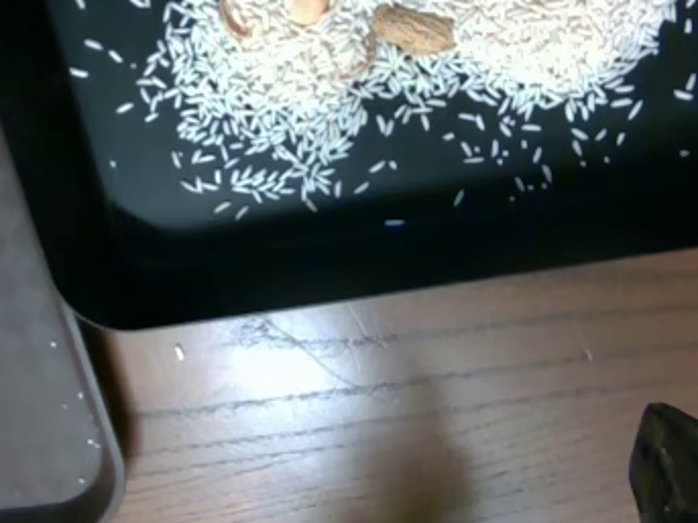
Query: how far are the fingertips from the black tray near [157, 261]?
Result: about 179 mm
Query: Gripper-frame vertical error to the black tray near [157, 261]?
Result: 52 mm down
